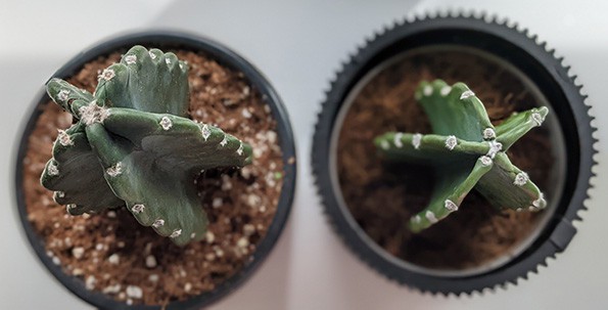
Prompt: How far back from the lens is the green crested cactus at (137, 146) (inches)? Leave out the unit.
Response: 11.3

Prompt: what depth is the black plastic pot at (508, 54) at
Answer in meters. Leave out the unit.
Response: 0.351

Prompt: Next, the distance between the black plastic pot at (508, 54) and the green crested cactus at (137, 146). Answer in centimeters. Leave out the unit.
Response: 12.9

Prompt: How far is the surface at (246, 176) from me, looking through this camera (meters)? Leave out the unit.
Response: 0.352

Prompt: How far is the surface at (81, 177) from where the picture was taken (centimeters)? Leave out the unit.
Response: 29.6

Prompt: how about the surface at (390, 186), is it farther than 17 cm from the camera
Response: yes

